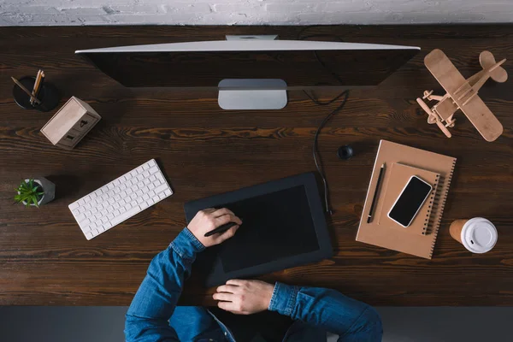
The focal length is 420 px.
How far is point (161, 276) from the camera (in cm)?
103.9
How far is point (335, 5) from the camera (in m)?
1.09
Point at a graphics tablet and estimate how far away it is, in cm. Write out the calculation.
Location: (265, 229)
Edges: (195, 263), (321, 205)
Apparent span = √((321 - 195)² + (263 - 205)²) = 139 px
True span ≈ 36.3 cm
Distance = focal length × true span / apparent span = 420 × 36.3 / 139 = 109.7 cm
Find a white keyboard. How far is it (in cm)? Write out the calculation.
Location: (120, 199)
Edges: (77, 221), (163, 176)
Apparent span = √((163 - 77)² + (221 - 176)²) = 97 px
True span ≈ 25.6 cm
Distance = focal length × true span / apparent span = 420 × 25.6 / 97 = 110.8 cm
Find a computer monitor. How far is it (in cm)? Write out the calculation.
Location: (252, 67)
Edges: (78, 54), (419, 49)
Apparent span = √((419 - 78)² + (54 - 49)²) = 341 px
True span ≈ 76.4 cm
Distance = focal length × true span / apparent span = 420 × 76.4 / 341 = 94.1 cm
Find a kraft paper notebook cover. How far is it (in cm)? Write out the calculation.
Location: (437, 209)
Edges: (394, 250), (419, 149)
Apparent span = √((419 - 394)² + (250 - 149)²) = 104 px
True span ≈ 27.1 cm
Distance = focal length × true span / apparent span = 420 × 27.1 / 104 = 109.4 cm
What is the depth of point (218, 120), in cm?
114.2
